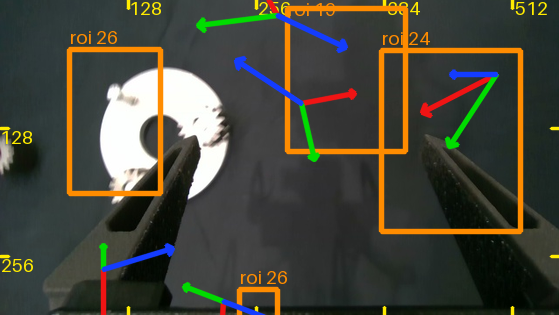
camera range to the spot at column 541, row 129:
26.1cm.
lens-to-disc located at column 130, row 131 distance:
30.4cm.
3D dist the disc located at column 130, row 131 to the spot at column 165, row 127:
3.6cm.
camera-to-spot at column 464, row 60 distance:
26.9cm.
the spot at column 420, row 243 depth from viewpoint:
27.4cm.
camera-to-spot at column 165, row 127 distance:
30.5cm.
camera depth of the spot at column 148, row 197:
9.3cm.
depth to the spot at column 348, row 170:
28.2cm.
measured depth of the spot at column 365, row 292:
28.0cm.
